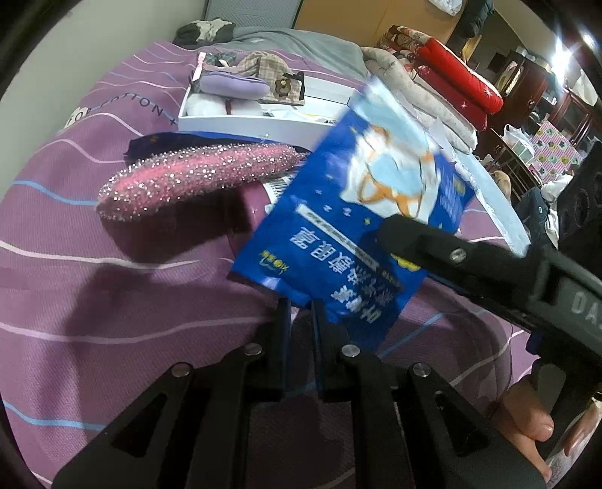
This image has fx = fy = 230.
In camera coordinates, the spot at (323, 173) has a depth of 10.4 cm.
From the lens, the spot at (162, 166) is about 6.9 cm away.
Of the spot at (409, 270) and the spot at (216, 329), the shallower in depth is the spot at (216, 329).
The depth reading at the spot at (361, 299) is 11.9 cm.
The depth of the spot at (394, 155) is 11.0 cm.
